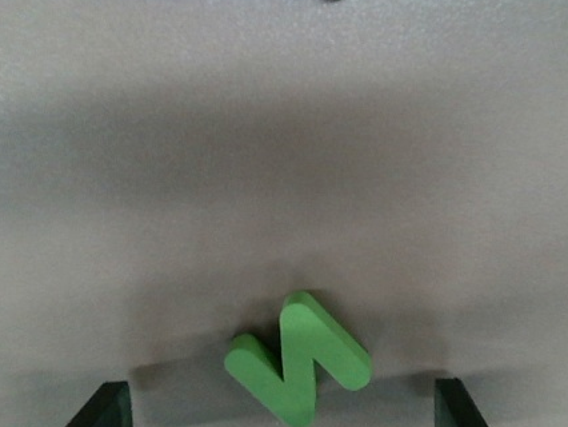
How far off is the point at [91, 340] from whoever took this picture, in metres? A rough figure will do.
0.15 metres
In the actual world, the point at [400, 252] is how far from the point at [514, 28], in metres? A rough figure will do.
0.06 metres
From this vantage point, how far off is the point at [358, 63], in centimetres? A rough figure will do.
12 centimetres
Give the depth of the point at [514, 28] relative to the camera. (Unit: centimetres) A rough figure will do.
12 centimetres
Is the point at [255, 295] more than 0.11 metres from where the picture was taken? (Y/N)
Y
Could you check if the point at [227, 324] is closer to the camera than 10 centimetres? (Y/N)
N
